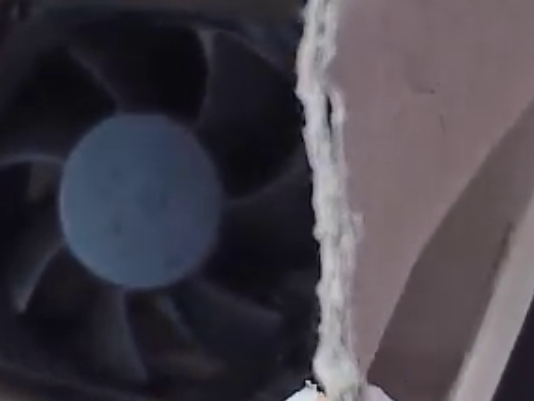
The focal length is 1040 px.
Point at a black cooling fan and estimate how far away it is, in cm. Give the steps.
Location: (143, 220)
Opposite edges: (129, 390), (165, 14)
Size in the image = √((165 - 129)² + (390 - 14)²) = 378 px
Actual size ≈ 9.2 cm
Depth = focal length × actual size / size in the image = 1040 × 9.2 / 378 = 25.3 cm
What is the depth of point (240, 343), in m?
0.249
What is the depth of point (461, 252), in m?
0.255
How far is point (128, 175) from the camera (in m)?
0.239
